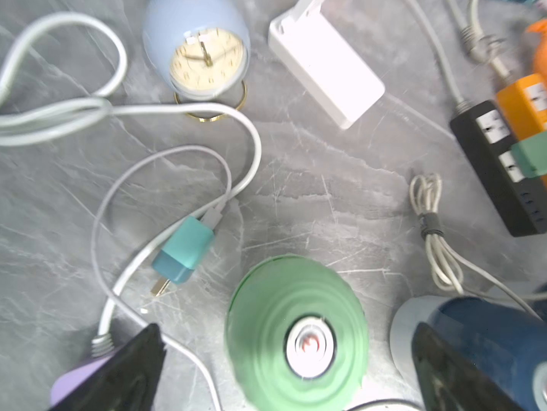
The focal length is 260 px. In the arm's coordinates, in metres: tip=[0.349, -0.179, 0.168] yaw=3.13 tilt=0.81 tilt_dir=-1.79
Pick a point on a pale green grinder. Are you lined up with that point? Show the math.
Pale green grinder: pixel (296, 341)
Going straight down, the gripper lands at: (276, 320)
Offset right in the picture ≈ 0.011 m
Offset up in the picture ≈ -0.009 m
Picture right, in the arm's axes = (cos(yaw), sin(yaw)) = (cos(3.13), sin(3.13)) = (-1.000, 0.012)
Picture up, in the arm's axes = (-sin(yaw), cos(yaw)) = (-0.012, -1.000)
Move = offset right * picture right + offset up * picture up = 0.011 * (-1.000, 0.012) + (-0.009) * (-0.012, -1.000) = (-0.011, 0.009) m
Goal = tip + move = (0.349, -0.179) + (-0.011, 0.009) = (0.338, -0.170) m
Length of the move = sqrt((-0.011)^2 + 0.009^2) = 0.014 m
Lined up (within 0.02 m)? 0.014 < 0.02, so yes
